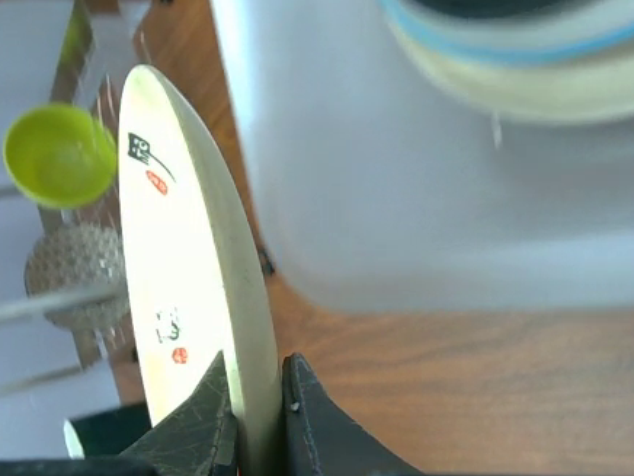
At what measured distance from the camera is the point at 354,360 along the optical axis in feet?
1.314

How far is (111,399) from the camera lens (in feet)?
2.796

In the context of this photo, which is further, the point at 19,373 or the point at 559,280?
the point at 19,373

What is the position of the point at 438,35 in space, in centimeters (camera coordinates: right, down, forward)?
(4.2, -7.1, 21.1)

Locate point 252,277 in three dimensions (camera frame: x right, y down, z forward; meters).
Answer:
(-0.012, 0.007, 0.103)

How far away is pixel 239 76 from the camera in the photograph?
0.750ft

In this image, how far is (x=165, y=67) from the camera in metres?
0.539

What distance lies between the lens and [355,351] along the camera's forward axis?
0.397 metres

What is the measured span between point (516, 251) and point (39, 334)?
81.1cm

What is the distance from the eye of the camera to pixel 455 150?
0.269 meters

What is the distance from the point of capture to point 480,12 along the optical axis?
194mm

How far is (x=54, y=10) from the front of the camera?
20.27 inches

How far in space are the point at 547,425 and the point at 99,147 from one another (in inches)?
19.35

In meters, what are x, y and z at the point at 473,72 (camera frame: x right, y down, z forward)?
(0.055, -0.059, 0.215)

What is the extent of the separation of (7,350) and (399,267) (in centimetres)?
77.1

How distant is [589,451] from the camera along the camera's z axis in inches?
10.93

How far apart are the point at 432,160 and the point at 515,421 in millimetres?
150

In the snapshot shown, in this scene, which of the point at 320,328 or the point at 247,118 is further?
the point at 320,328

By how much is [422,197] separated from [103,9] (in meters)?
0.369

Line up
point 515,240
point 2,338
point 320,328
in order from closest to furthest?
point 515,240 → point 320,328 → point 2,338

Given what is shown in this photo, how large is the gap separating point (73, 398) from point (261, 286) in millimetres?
835

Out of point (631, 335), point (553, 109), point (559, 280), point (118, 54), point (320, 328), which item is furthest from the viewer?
point (118, 54)

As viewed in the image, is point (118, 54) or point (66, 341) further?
point (66, 341)
